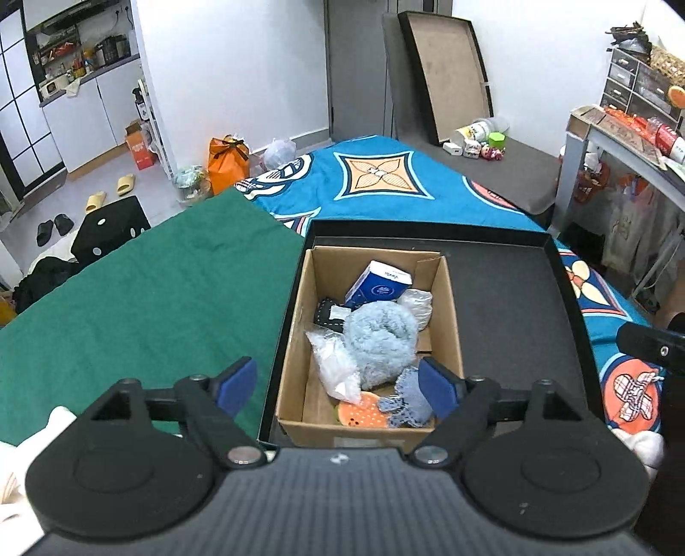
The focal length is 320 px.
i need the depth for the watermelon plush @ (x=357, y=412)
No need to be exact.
Approx. 29 cm.

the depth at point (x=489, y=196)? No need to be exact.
Approx. 57 cm.

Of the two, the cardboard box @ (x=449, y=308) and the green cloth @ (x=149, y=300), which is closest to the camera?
The cardboard box.

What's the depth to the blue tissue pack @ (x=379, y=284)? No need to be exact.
Approx. 35 cm.

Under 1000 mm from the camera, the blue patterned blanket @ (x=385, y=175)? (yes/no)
Yes.

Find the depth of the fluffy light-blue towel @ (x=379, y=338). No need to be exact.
Approx. 31 cm.

